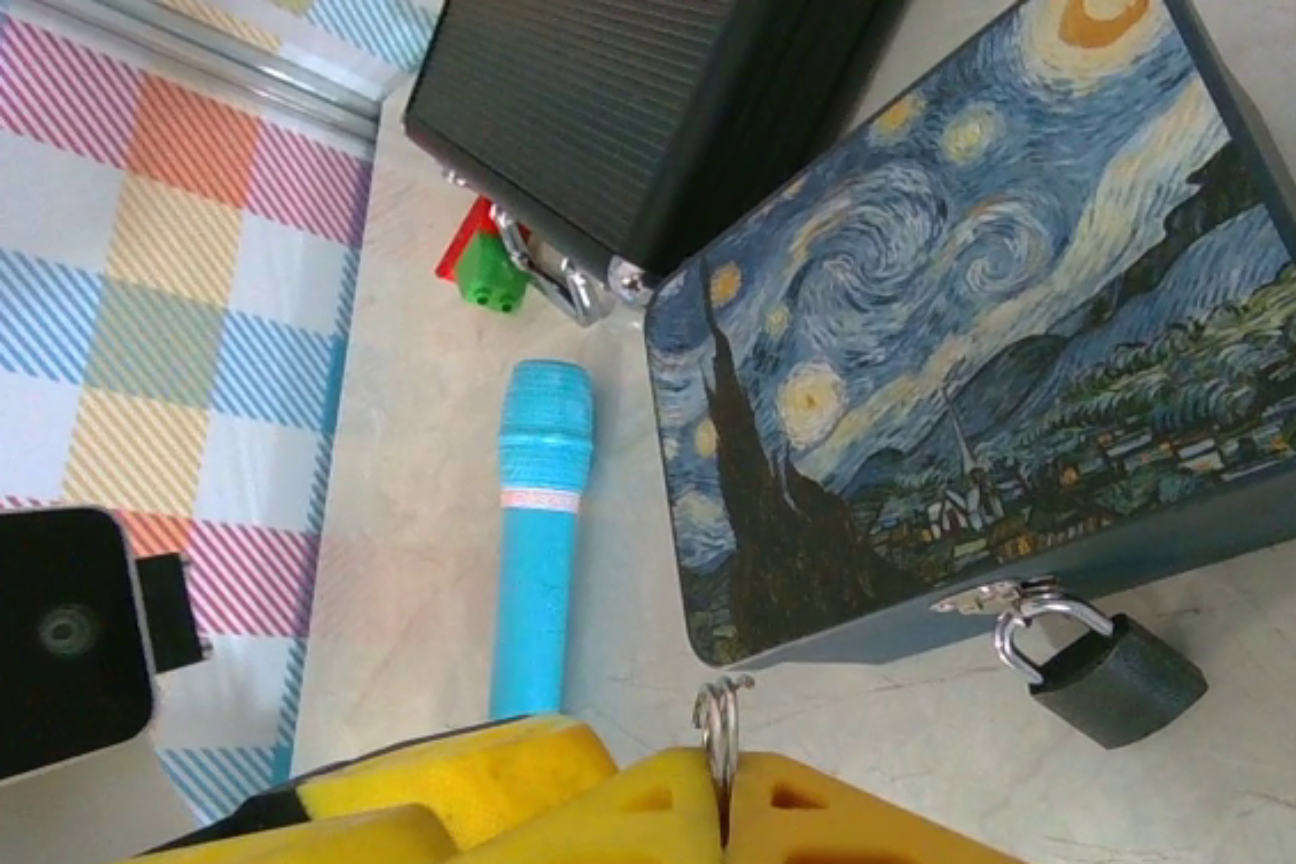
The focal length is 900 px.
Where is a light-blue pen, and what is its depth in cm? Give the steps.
Location: (537, 532)
Edge pixels: (501, 538), (575, 541)
Apparent size = √((575 - 501)² + (541 - 538)²) = 74 px
Physical size ≈ 3.3 cm
Depth = focal length · physical size / apparent size = 900 · 3.3 / 74 = 40.1 cm
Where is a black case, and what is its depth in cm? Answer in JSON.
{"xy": [652, 74], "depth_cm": 34.0}
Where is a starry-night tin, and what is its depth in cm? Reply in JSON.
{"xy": [996, 326], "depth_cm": 20.1}
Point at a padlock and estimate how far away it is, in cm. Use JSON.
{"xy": [1115, 686], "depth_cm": 21.8}
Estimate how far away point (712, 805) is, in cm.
7.8
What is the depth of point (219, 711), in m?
0.697
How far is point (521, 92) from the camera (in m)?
0.420
